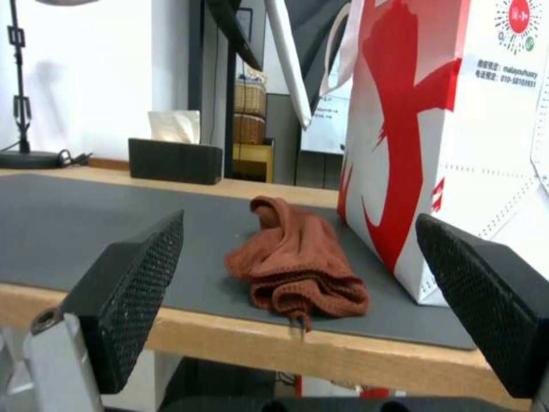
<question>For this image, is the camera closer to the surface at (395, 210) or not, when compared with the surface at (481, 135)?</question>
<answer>no</answer>
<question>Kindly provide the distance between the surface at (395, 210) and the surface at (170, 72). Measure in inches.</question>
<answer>37.4</answer>
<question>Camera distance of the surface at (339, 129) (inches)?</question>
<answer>89.2</answer>
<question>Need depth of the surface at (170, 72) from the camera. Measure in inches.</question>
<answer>40.9</answer>
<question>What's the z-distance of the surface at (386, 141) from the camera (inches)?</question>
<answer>14.6</answer>
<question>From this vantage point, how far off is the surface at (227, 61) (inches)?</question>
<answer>49.4</answer>
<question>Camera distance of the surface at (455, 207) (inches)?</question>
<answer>11.5</answer>
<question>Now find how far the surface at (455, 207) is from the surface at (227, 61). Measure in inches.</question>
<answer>45.4</answer>
